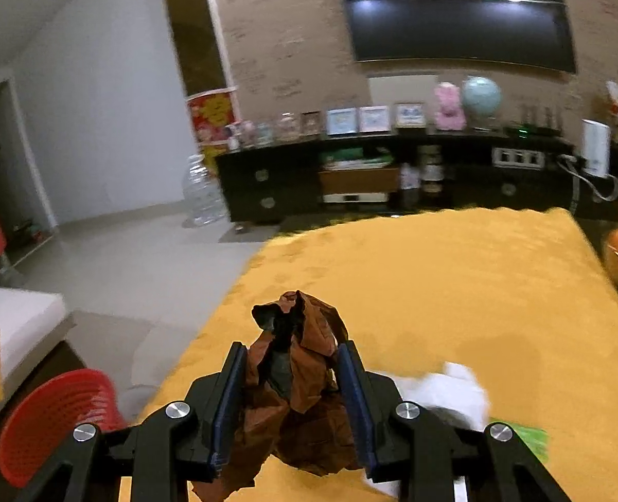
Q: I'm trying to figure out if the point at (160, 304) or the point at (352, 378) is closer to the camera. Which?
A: The point at (352, 378).
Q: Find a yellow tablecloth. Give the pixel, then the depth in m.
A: (476, 297), 0.37 meters
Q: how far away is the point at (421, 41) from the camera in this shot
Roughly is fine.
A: About 1.23 meters.
